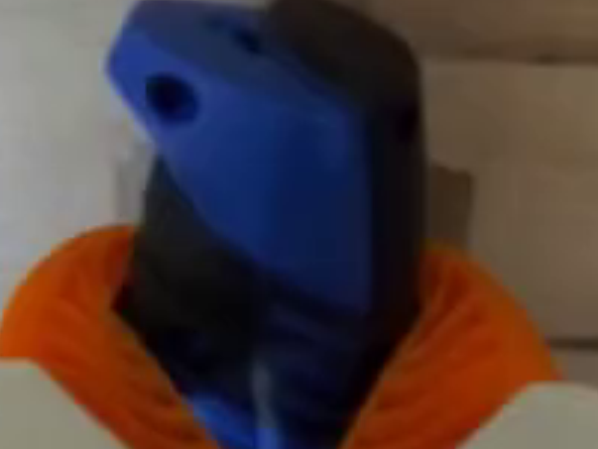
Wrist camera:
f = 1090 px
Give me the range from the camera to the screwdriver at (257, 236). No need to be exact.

around 0.17 metres

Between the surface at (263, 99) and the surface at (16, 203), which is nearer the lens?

the surface at (263, 99)

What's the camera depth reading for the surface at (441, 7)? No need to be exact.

around 0.19 metres

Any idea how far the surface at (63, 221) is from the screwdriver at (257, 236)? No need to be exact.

around 0.06 metres

